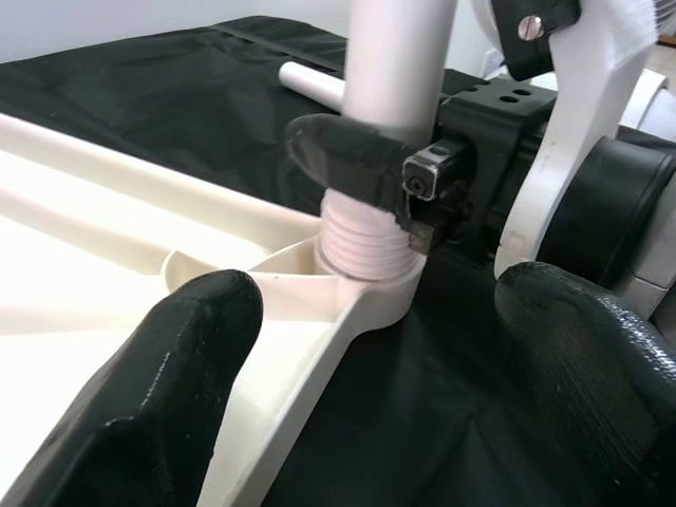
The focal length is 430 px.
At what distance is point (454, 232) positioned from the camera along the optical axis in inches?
6.00

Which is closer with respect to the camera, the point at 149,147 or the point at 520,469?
the point at 520,469

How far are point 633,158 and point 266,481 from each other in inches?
6.14

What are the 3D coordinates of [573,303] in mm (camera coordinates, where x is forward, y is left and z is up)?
(73, -39, -9)

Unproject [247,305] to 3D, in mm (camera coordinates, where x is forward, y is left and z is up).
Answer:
(91, 21, -11)

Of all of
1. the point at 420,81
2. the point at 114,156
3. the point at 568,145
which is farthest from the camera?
the point at 114,156

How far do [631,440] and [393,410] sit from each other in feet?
0.43

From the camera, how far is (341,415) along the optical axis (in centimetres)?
18.1

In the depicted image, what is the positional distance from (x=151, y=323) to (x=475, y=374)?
0.16 m

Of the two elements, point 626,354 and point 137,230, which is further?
point 137,230

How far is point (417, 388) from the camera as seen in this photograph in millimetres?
190

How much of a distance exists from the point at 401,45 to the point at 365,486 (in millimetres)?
157

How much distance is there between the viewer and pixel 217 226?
9.55 inches

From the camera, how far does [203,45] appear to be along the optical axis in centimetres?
49.4

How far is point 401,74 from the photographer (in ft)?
0.47

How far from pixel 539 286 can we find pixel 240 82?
0.40 m

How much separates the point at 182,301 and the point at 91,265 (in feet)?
0.58

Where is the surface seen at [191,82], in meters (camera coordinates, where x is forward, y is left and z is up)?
(0.409, 0.147, 0.164)

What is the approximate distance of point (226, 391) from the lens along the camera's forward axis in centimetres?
8.1

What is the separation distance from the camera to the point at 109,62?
0.43 meters

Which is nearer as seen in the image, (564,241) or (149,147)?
(564,241)

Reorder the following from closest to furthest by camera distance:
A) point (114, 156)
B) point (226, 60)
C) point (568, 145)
point (568, 145) → point (114, 156) → point (226, 60)

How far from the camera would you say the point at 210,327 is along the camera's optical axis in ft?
0.24
